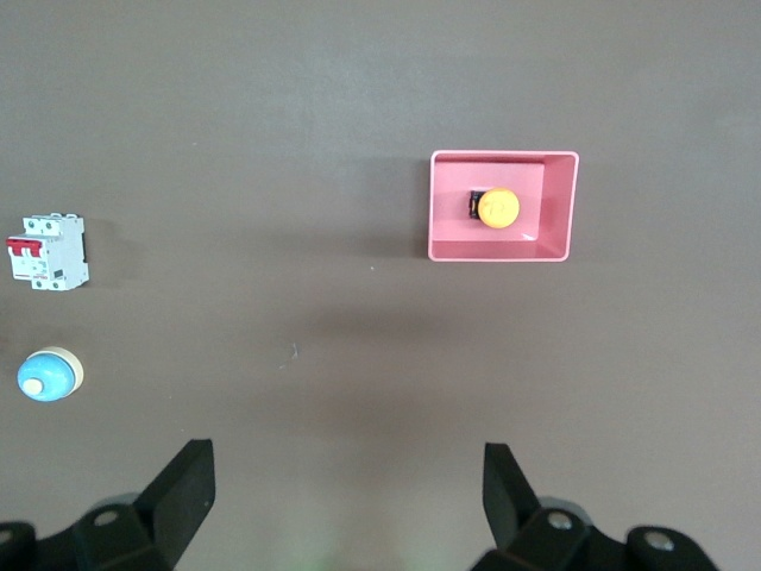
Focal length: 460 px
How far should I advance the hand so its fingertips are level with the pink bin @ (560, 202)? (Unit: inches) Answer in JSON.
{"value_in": 12.9}

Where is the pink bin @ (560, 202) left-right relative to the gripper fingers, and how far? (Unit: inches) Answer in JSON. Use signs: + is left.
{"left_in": -7.8}

